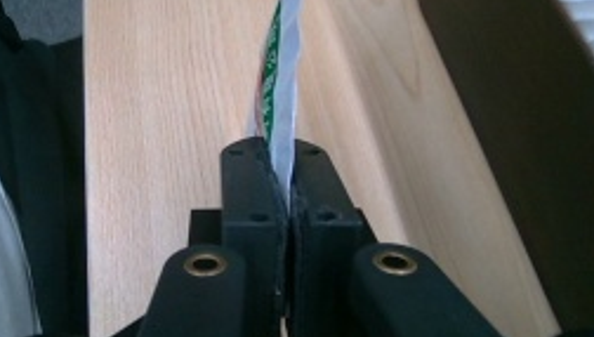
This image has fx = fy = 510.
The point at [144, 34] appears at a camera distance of 21 cm.
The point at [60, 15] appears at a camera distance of 108 cm.
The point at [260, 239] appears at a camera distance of 8 cm.
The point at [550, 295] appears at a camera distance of 16 cm.
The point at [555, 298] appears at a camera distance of 16 cm.
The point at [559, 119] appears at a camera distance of 14 cm.
